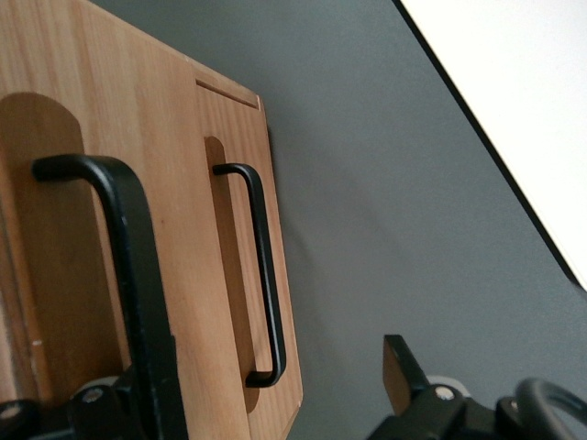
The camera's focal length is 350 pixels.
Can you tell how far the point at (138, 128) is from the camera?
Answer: 6.6 inches
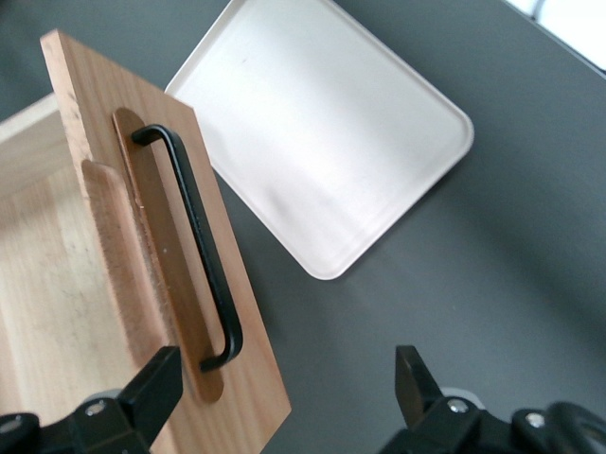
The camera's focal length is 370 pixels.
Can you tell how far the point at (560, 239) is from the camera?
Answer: 15.7 inches
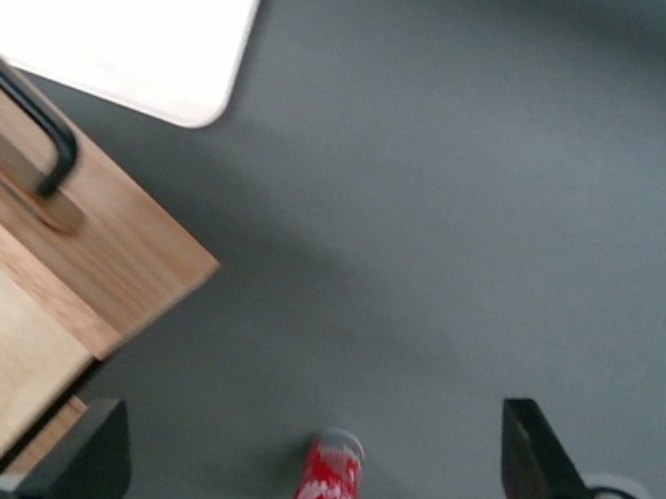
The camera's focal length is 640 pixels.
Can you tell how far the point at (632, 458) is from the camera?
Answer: 22.6 inches
